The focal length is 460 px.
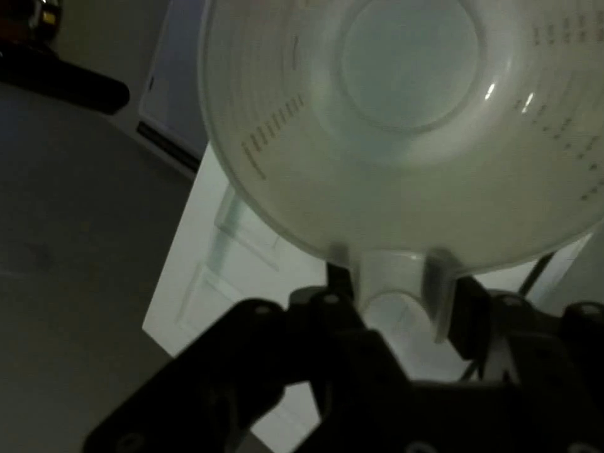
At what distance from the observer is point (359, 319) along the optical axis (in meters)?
0.12

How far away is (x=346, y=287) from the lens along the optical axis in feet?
0.44

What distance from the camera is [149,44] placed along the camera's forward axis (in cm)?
281.2

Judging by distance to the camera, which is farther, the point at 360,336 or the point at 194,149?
the point at 194,149

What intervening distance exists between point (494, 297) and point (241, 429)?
0.07 meters

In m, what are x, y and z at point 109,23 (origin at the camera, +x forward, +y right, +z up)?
(2.920, -1.211, 1.279)

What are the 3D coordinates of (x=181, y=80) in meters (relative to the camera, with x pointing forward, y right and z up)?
(2.781, -0.724, 0.880)

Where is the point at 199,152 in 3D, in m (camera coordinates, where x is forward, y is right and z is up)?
(2.813, -0.626, 0.450)

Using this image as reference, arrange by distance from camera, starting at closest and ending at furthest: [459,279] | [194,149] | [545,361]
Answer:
[545,361]
[459,279]
[194,149]

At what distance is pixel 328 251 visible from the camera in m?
0.16

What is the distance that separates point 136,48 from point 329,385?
10.362 ft

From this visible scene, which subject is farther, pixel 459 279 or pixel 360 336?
pixel 459 279

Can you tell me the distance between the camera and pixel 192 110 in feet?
9.13

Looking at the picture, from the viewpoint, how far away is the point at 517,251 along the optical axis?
152mm

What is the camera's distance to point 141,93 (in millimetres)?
2912

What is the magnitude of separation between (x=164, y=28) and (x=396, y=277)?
300.7 cm

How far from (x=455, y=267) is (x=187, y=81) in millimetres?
2852

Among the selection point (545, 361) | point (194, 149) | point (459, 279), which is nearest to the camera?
point (545, 361)

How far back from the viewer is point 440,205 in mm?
179

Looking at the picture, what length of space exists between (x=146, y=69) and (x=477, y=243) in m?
3.05

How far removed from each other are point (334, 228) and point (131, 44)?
10.242 ft

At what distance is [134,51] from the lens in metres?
2.88
